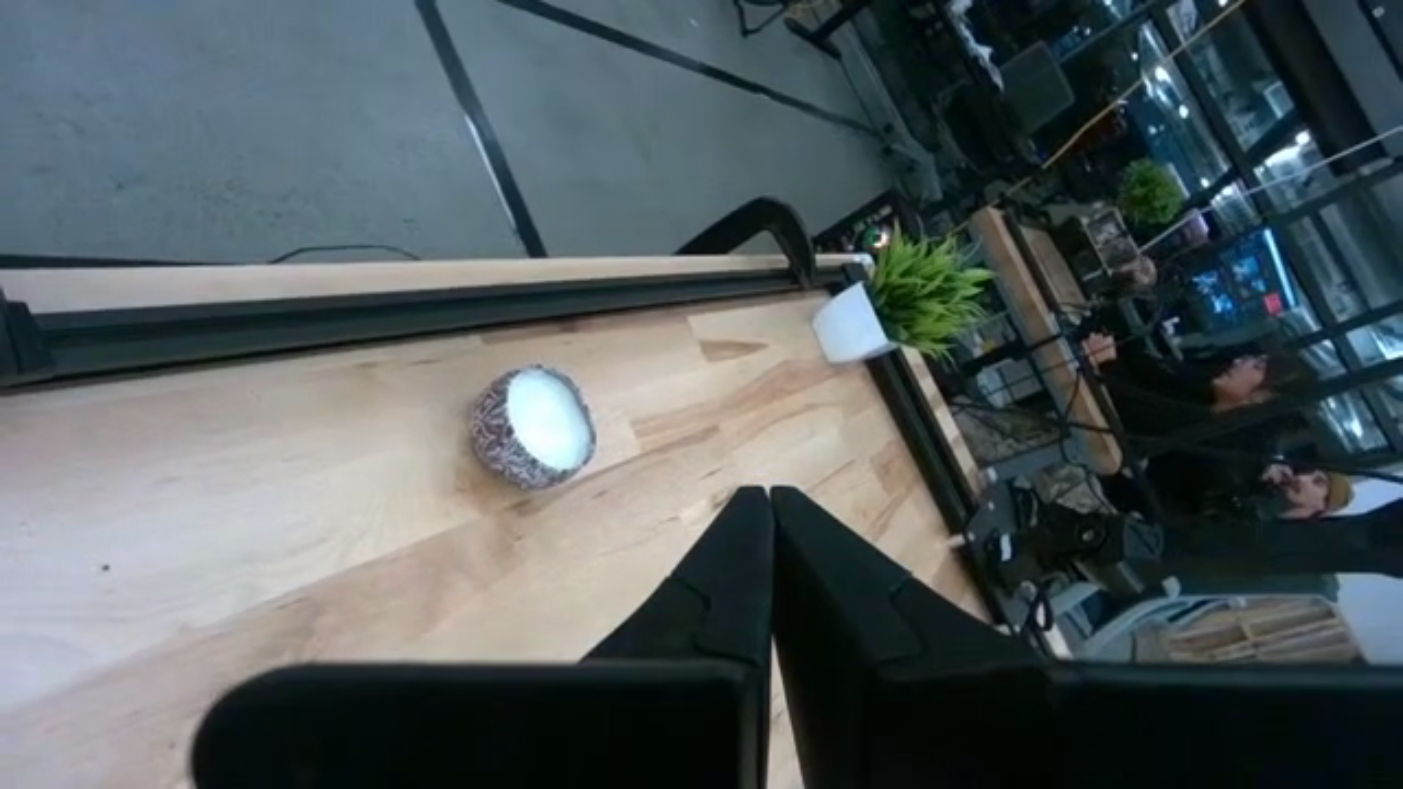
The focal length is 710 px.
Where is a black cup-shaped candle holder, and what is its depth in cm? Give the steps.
Pixel: (533, 426)
Edge pixels: (511, 371), (549, 485)
Size in the image = √((549 − 511)² + (485 − 371)²) = 120 px
Real size ≈ 6.1 cm
Depth = focal length × real size / size in the image = 710 × 6.1 / 120 = 36.1 cm
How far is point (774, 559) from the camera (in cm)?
8.3
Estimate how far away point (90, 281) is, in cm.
26.3
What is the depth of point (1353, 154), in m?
3.00
